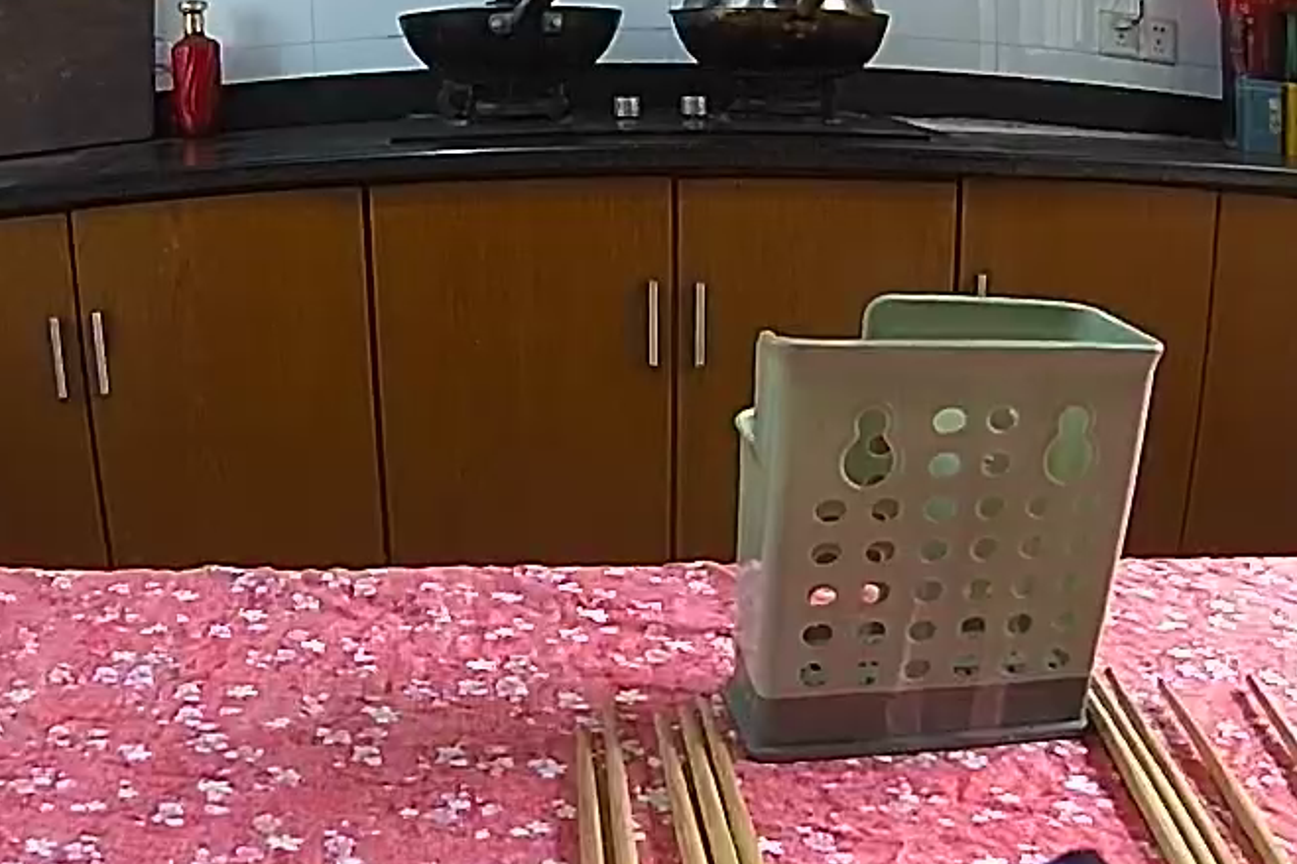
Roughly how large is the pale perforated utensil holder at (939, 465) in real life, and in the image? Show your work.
Physical size ≈ 15.8 cm
Edge pixels: (938, 746), (951, 297)
Apparent size = √((951 − 938)² + (746 − 297)²) = 449 px
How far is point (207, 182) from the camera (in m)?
1.431
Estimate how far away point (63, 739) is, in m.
0.419
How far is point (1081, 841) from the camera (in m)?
0.344
